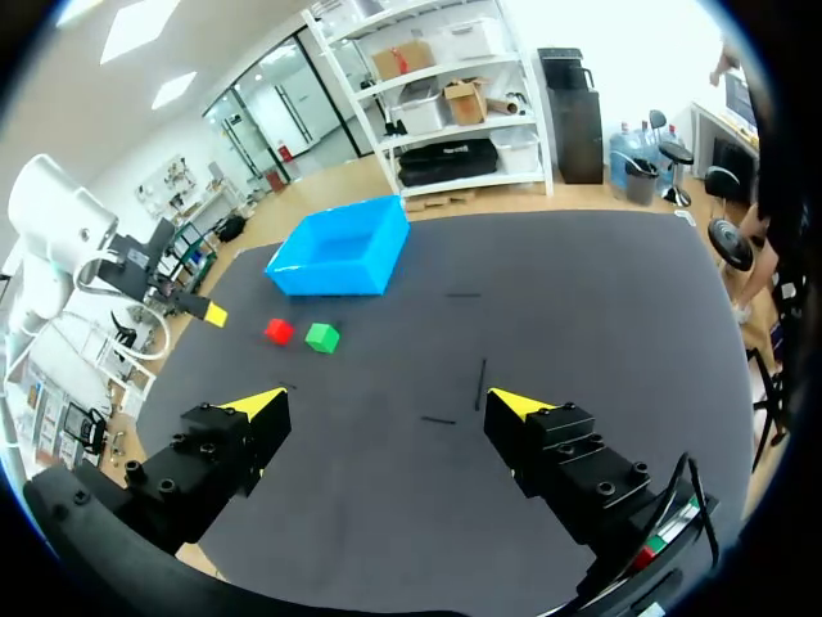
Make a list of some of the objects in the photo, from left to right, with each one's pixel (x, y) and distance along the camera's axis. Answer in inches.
1. red cube: [280, 332], 16.0 in
2. green cube: [325, 338], 14.0 in
3. blue plastic bin: [355, 248], 20.3 in
4. black duffel bag: [430, 163], 69.1 in
5. cardboard box: [468, 103], 47.3 in
6. white metal shelf: [495, 121], 49.5 in
7. white metal shelf: [498, 178], 62.6 in

